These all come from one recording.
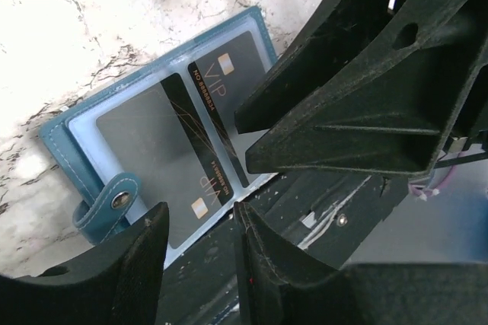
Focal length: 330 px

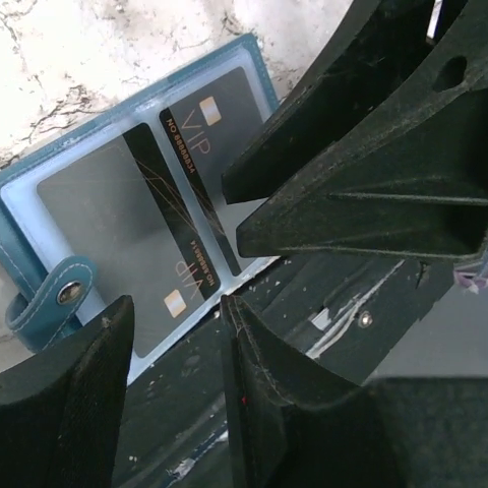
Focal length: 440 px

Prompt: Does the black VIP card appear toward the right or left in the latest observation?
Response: left

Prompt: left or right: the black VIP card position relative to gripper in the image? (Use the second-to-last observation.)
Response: left

